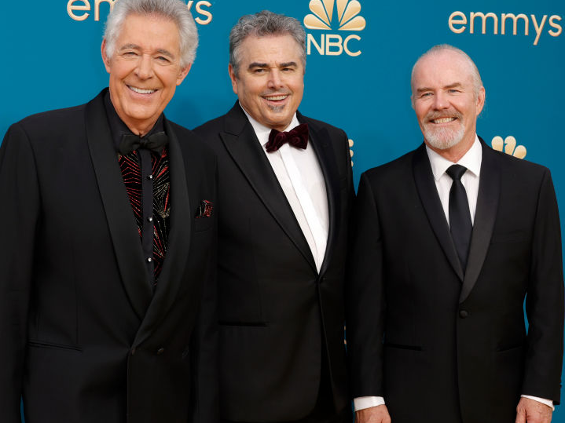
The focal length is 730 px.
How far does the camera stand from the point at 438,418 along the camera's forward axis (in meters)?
2.03

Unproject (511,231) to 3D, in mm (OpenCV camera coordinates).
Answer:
(644, 55, 2063)

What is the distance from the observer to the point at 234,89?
227cm

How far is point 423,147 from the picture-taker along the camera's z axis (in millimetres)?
2212

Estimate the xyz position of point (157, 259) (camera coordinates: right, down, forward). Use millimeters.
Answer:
(-297, 114, 1722)

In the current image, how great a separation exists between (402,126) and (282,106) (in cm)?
81

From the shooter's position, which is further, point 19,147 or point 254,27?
point 254,27

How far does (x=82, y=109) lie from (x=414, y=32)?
149 centimetres

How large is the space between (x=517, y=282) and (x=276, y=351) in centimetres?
71

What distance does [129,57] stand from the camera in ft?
5.83

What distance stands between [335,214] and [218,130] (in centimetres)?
42

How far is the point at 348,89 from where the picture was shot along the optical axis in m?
2.75

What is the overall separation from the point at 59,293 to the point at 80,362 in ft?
0.55

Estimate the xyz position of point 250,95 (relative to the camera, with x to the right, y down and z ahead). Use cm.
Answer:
(-10, -34, 216)

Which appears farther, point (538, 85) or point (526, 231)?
point (538, 85)

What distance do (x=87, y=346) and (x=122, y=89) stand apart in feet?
2.03

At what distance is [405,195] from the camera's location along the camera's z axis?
6.95ft

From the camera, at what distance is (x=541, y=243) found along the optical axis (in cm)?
208

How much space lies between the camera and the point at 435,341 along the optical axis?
6.69ft

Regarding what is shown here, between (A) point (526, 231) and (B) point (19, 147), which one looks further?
(A) point (526, 231)

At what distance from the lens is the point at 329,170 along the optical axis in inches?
86.7

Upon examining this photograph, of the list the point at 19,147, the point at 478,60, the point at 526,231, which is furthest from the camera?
the point at 478,60

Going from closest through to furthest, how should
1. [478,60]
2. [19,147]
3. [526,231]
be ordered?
[19,147], [526,231], [478,60]
